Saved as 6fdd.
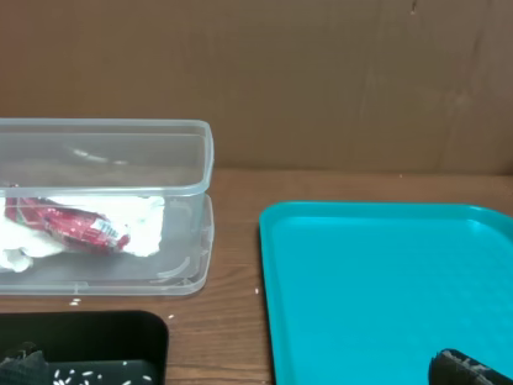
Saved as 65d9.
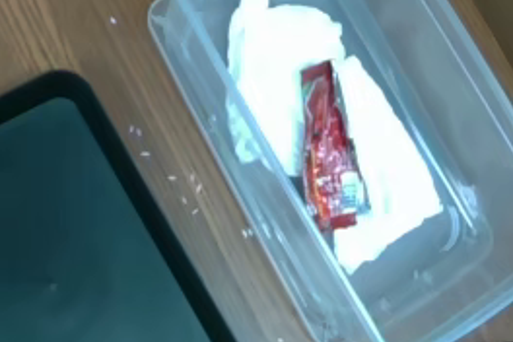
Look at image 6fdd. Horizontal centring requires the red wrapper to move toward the right.
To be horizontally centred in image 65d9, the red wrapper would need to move left.
